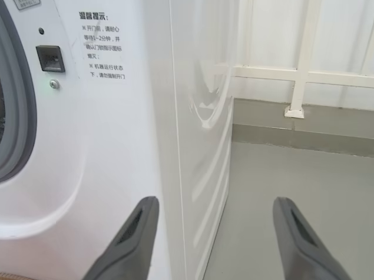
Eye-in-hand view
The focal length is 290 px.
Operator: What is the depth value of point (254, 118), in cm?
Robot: 112.4 centimeters
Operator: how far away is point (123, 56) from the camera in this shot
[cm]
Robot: 22.7 centimeters
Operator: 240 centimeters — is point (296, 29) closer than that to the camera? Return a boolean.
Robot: true
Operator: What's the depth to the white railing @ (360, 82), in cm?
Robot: 102.9 centimeters
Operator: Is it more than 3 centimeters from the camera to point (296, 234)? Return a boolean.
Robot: true
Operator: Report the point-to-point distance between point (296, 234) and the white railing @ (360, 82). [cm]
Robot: 113.6 centimeters
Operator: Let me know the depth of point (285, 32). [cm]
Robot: 109.4 centimeters
